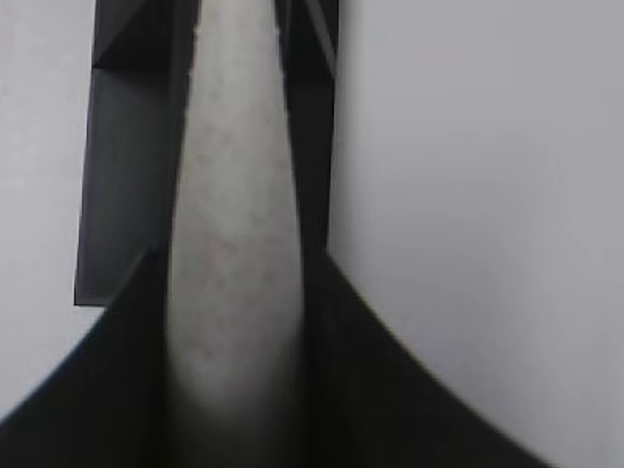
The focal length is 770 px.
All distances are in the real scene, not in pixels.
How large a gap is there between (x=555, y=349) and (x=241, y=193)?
0.196m

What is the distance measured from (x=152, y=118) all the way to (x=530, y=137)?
0.409 ft

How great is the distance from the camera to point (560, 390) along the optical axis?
0.267 m

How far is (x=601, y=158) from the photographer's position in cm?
26.6

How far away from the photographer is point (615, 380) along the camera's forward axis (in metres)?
0.270

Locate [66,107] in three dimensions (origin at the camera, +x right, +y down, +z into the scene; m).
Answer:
(-0.077, -0.040, 0.237)

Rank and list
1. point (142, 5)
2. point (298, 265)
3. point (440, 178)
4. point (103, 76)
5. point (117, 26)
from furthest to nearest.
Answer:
point (440, 178), point (103, 76), point (117, 26), point (142, 5), point (298, 265)

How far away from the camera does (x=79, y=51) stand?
23.7cm

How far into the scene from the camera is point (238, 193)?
9.6 cm

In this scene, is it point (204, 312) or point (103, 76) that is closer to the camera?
point (204, 312)

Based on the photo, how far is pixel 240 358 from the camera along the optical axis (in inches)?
3.49

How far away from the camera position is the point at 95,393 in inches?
3.17

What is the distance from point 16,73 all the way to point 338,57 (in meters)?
0.103

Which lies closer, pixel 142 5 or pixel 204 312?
pixel 204 312

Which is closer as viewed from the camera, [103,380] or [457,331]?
[103,380]

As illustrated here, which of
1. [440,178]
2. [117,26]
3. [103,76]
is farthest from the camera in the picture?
[440,178]

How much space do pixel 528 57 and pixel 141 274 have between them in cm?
19.2

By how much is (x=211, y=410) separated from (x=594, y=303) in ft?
0.683

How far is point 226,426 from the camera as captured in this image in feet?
0.285

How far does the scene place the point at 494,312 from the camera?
263mm

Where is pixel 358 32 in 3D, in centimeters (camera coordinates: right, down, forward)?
(1.5, -6.6, 25.1)

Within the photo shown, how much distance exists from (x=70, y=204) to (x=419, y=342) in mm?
121

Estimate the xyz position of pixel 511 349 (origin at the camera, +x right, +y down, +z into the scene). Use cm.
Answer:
(6.4, 3.7, 26.4)
